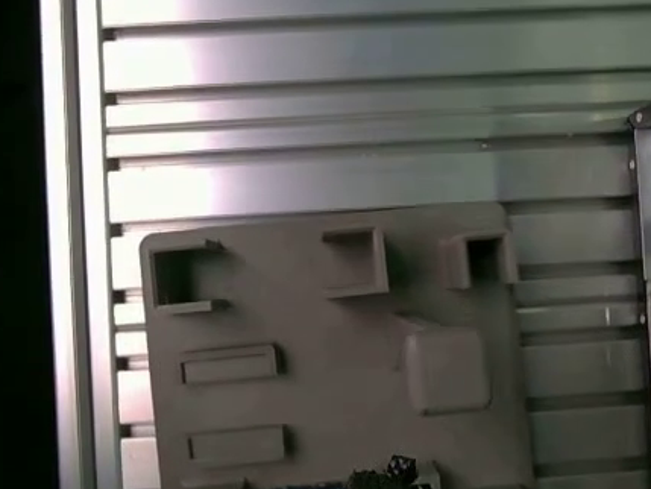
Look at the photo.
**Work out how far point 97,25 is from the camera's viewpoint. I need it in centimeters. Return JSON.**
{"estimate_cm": 37.2}

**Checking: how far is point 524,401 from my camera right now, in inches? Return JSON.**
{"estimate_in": 13.8}

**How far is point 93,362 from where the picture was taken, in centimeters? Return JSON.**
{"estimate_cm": 35.9}

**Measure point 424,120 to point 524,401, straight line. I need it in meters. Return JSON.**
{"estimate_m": 0.179}

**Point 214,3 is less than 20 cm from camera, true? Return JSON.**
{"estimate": false}

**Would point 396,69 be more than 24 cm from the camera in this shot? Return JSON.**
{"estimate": true}

